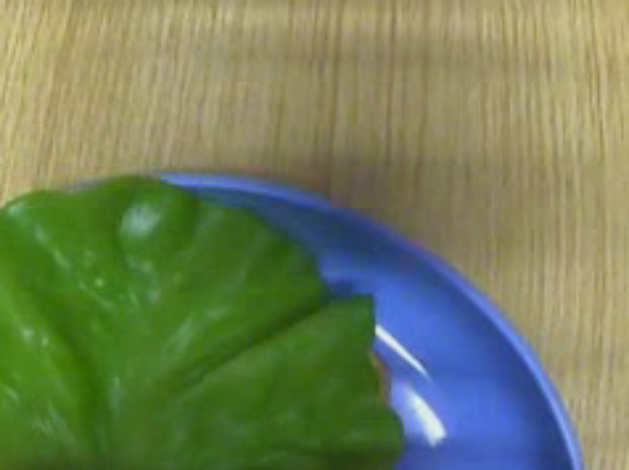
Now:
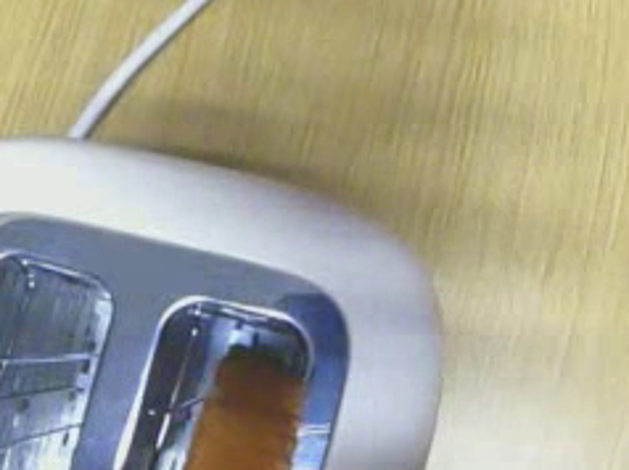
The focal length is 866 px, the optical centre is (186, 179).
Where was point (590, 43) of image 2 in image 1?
out of view
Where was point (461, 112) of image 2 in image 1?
out of view
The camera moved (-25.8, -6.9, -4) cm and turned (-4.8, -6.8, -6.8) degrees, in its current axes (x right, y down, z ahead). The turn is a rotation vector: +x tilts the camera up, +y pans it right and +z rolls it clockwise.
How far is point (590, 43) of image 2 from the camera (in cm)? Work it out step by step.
Match in image 1: out of view, so can't triangulate
Depth ≈ 32.4 cm
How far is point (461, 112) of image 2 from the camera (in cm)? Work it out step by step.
Match in image 1: out of view, so can't triangulate
Depth ≈ 32.7 cm
